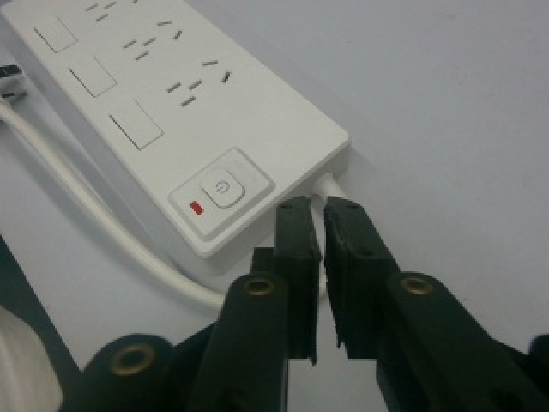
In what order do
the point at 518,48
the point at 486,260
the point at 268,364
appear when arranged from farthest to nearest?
the point at 518,48
the point at 486,260
the point at 268,364

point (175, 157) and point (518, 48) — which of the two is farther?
point (518, 48)

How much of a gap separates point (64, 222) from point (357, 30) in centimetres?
19.9

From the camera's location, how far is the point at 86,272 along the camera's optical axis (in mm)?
172

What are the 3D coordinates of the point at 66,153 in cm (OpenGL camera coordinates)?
(-11.3, 2.8, -20.3)

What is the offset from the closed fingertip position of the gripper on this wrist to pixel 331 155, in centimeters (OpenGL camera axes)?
(1.4, 3.1, -5.1)

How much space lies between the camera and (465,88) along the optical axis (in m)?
0.203

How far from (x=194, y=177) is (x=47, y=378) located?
0.133 meters

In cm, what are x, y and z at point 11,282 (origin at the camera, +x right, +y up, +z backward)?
(-16.3, -4.7, -23.3)

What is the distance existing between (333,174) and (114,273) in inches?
4.39

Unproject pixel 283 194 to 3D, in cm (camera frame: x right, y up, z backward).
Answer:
(0.4, 0.5, -15.7)

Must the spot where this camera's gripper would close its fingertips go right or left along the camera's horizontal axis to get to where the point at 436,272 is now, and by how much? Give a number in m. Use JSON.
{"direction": "right", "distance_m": 0.059}

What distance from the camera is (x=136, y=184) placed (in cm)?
17.2

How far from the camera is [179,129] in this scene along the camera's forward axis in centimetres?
17.4

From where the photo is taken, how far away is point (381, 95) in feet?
0.674

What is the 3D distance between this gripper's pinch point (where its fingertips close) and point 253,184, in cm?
5.2

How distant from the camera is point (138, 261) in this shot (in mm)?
159

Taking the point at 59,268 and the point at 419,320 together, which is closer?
the point at 419,320

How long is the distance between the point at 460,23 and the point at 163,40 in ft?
0.583

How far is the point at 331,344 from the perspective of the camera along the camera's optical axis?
0.151 m

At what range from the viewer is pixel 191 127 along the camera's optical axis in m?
0.174

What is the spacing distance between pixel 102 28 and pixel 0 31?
0.095 metres

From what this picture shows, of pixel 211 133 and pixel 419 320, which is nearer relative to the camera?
pixel 419 320

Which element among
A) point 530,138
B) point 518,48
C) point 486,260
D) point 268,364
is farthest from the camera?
point 518,48

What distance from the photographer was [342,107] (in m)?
0.204

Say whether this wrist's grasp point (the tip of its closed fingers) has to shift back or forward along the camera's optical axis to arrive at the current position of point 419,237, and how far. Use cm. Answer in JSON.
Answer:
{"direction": "forward", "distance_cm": 5.6}

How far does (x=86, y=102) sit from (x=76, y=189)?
50mm
